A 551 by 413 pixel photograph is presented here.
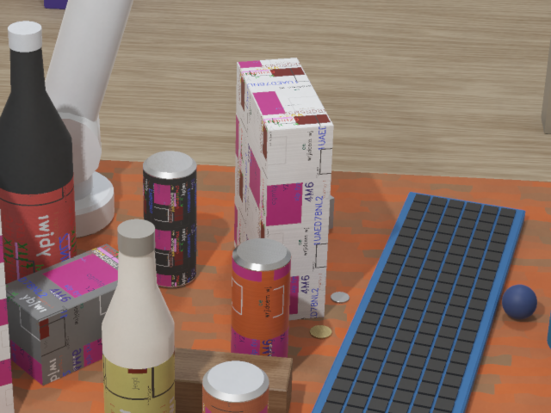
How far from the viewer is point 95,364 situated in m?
1.520

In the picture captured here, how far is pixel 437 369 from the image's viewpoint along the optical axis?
1498 millimetres

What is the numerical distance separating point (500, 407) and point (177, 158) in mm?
398

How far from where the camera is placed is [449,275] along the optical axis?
1.639 m

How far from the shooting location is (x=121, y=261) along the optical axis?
1.292 metres

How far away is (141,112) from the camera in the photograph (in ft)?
12.731

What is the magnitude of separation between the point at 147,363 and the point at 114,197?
19.64 inches

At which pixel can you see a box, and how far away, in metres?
[284,173], 1.505 metres

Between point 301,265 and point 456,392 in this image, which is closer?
point 456,392

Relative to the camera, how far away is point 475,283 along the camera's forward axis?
163.3cm

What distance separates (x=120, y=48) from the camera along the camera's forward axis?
4193 mm

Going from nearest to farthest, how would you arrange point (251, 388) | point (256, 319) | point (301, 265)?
point (251, 388) → point (256, 319) → point (301, 265)

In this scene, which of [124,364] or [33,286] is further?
[33,286]

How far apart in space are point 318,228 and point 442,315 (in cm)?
15.4

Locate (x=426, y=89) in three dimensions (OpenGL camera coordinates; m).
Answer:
(0.377, 0.291, -4.028)

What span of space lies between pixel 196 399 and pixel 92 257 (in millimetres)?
197

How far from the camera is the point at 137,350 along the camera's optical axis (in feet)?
4.302

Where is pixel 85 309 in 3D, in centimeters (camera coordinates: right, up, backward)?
(-17.5, -9.5, -148.5)
